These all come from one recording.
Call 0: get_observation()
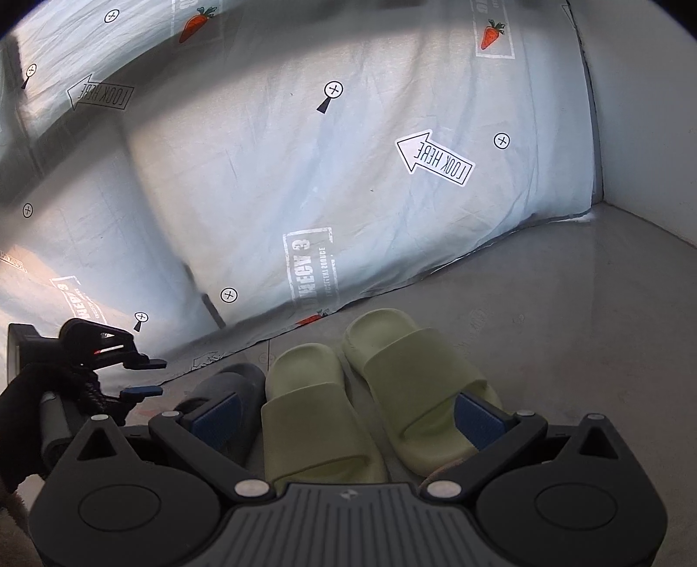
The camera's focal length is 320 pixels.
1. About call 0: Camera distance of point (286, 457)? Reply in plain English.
Looks like 272 mm.
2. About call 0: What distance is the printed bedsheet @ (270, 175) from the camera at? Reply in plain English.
It's roughly 442 mm from the lens.
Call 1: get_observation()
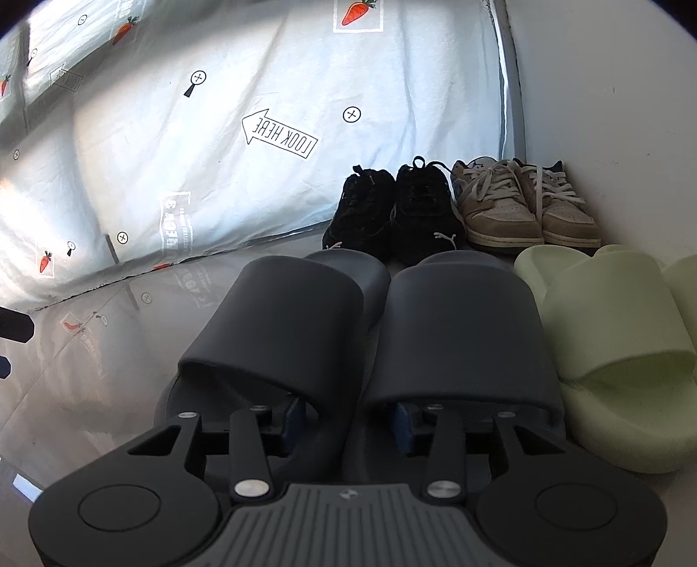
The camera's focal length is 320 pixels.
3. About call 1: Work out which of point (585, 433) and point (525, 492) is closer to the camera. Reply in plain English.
The closer one is point (525, 492).
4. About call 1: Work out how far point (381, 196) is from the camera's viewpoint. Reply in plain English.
Estimated at 416 mm.
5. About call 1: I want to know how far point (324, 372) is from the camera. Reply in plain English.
122 mm from the camera.
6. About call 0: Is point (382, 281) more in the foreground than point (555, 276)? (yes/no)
No
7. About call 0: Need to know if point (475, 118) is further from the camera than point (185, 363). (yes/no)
No
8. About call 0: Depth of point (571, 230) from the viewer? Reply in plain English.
Roughly 507 mm.
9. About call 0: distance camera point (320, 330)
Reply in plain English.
It's 511 mm away.
